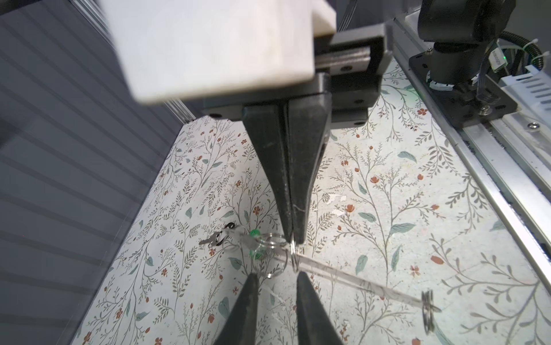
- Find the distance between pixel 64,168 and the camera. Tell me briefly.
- About 17.7 in.
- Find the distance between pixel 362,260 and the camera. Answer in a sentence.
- That's 9.7 in.
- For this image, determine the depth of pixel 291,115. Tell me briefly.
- Approximately 3.7 in.
